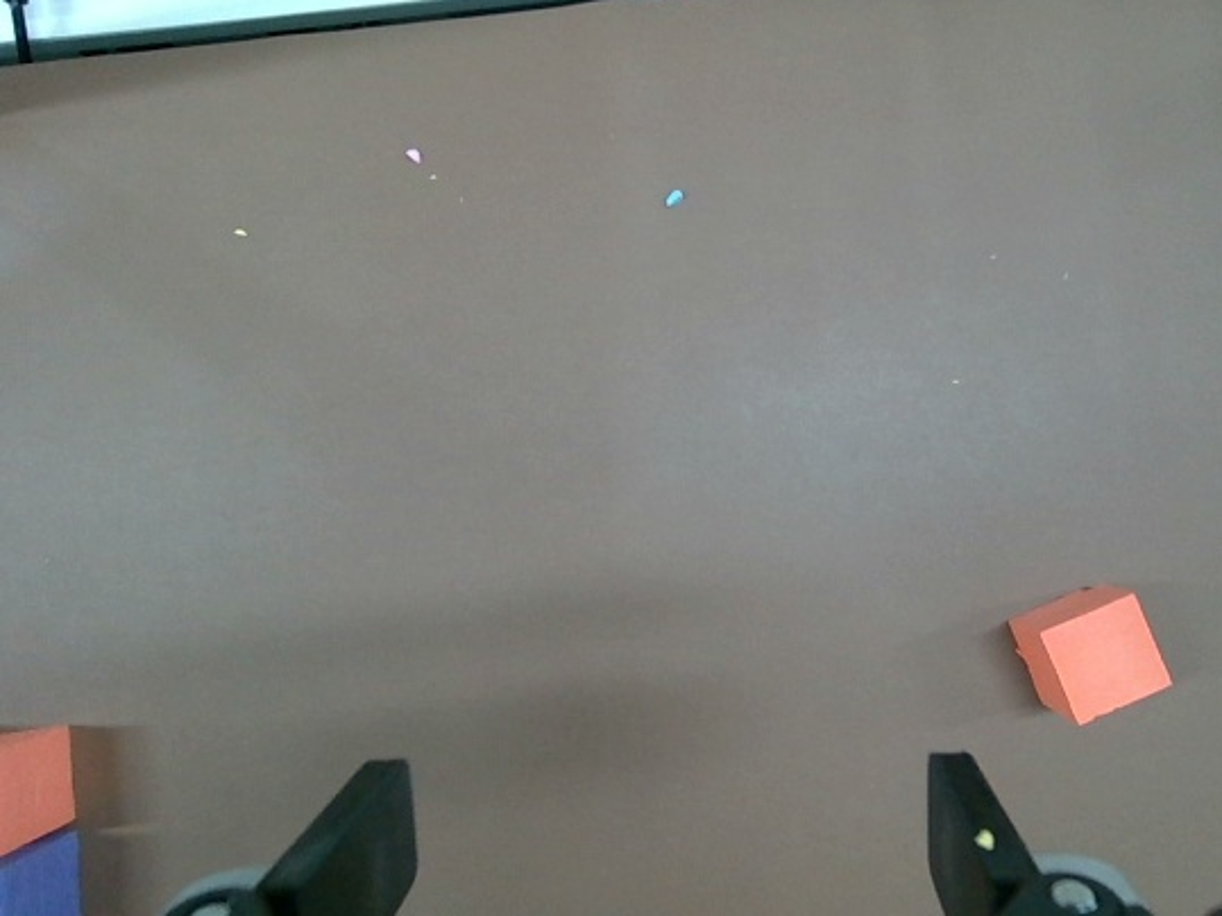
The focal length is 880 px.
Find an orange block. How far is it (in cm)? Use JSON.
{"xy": [1084, 647], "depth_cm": 51.0}
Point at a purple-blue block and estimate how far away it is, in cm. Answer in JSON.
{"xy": [57, 885], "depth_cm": 54.4}
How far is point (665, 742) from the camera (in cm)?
56.6
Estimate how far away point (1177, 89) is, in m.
0.586
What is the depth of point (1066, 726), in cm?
56.8
